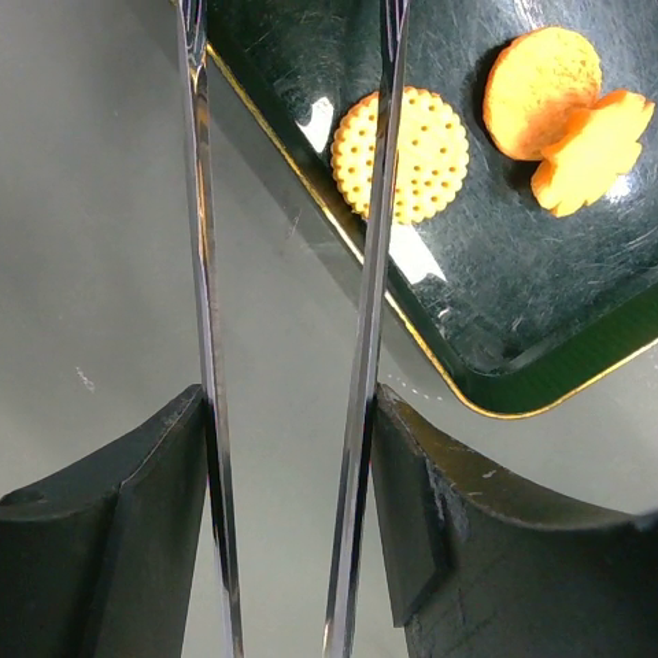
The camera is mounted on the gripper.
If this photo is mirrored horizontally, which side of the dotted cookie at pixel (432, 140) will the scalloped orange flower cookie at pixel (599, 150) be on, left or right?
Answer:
left
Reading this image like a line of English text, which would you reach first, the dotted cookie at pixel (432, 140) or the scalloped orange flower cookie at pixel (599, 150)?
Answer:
the dotted cookie
